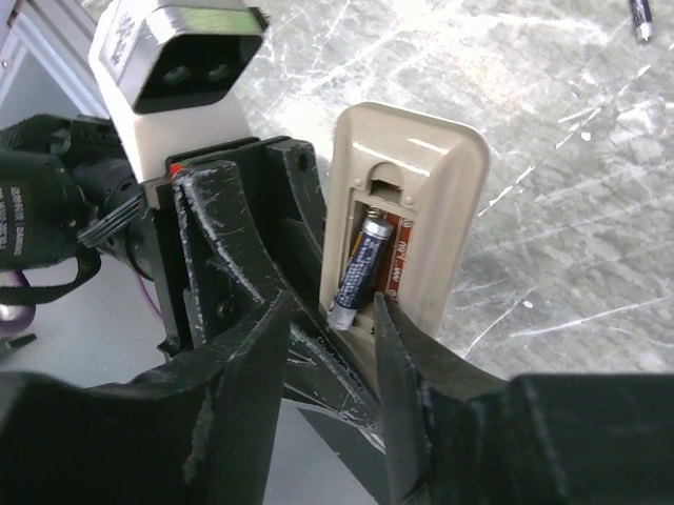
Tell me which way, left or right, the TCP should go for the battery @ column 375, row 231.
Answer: Right
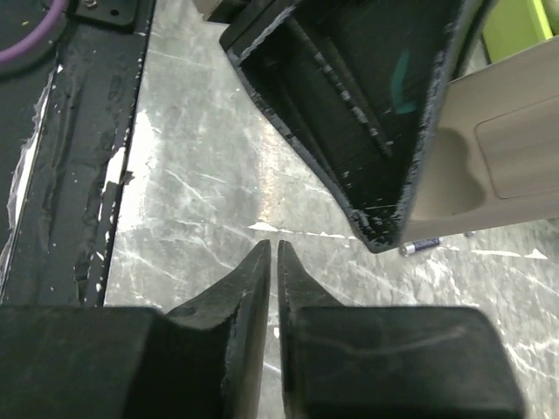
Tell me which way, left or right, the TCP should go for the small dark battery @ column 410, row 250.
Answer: Right
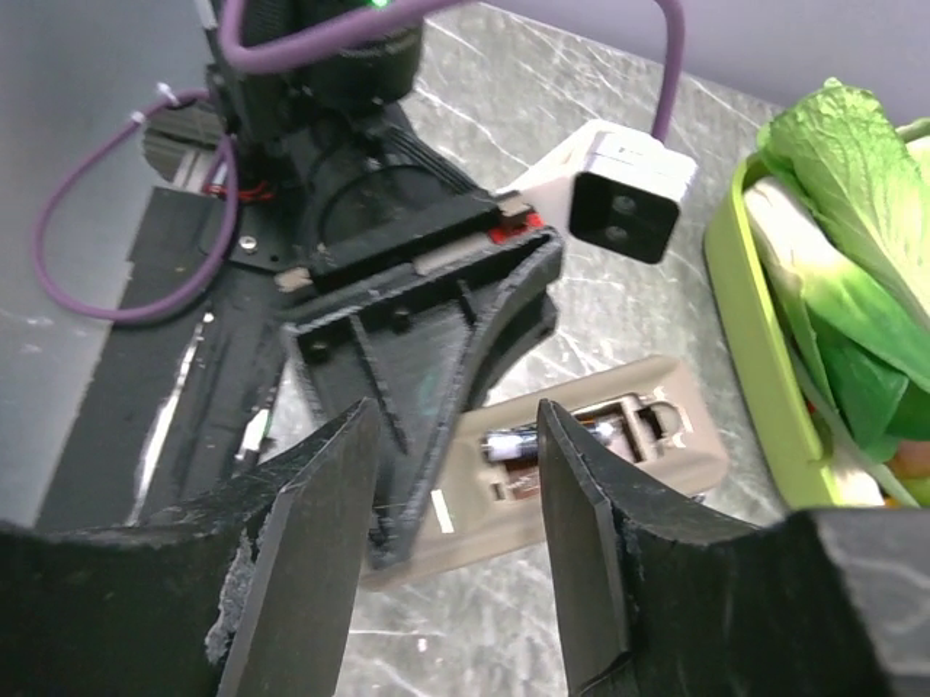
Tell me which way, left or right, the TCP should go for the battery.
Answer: Right
